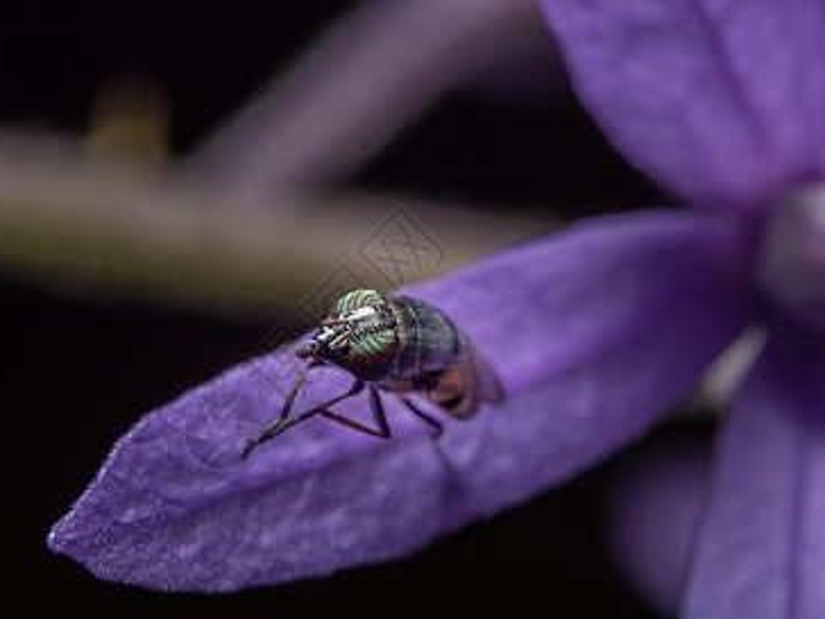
- width of the purple flower petal at column 390, row 499 in scene: 7mm
- the purple flower petal at column 390, row 499 measured length: 22mm
- depth of the fly: 63mm
